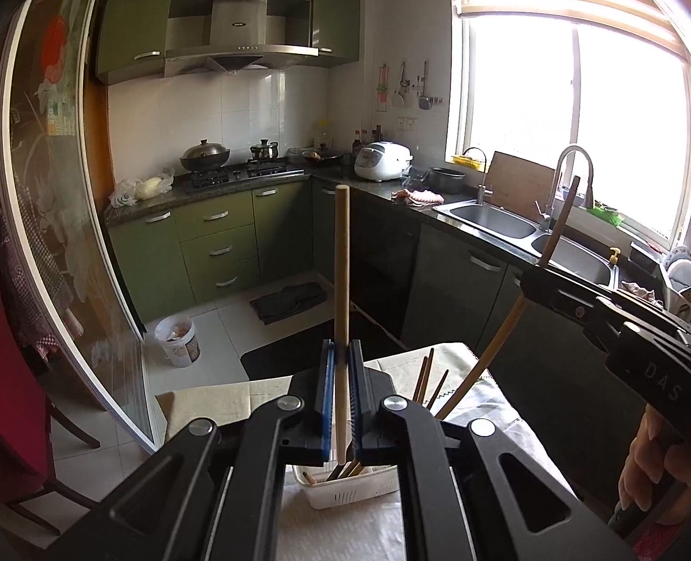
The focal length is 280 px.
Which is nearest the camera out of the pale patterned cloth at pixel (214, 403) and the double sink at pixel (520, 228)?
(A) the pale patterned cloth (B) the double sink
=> (A) the pale patterned cloth
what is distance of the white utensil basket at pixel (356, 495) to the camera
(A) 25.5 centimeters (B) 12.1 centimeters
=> (A) 25.5 centimeters
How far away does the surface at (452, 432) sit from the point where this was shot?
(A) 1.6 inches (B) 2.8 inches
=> (B) 2.8 inches
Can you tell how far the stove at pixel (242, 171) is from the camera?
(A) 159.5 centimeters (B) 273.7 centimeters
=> (A) 159.5 centimeters
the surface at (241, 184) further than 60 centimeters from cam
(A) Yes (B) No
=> (A) Yes
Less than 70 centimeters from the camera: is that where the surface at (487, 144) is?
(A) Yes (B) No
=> (B) No
